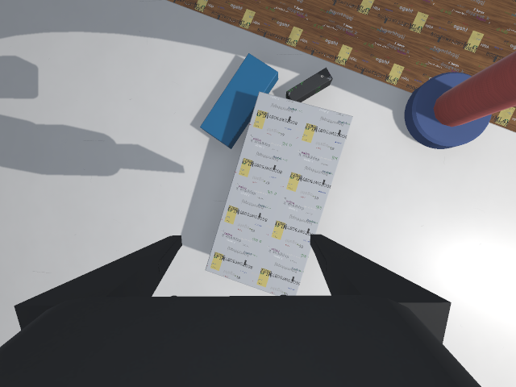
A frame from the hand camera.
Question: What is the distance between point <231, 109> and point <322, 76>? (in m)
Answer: approx. 0.122 metres

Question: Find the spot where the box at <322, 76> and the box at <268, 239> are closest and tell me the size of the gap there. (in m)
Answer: approx. 0.010 metres

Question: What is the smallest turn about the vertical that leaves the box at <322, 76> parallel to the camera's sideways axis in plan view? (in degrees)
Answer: approx. 29°

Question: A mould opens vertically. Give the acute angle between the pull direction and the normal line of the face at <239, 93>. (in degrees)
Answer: approx. 0°

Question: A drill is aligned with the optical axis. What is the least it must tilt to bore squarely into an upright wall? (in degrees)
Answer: approx. 84°

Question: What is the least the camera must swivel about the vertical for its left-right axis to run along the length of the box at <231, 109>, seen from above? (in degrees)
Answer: approx. 55°

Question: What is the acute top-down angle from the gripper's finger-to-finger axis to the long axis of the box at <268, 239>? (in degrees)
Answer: approx. 72°

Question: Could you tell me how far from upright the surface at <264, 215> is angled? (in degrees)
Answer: approx. 90°

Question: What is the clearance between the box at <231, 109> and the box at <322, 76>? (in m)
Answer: approx. 0.023 metres

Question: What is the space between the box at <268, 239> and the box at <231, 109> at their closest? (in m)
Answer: approx. 0.004 metres

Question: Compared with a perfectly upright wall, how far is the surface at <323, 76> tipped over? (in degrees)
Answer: approx. 89°

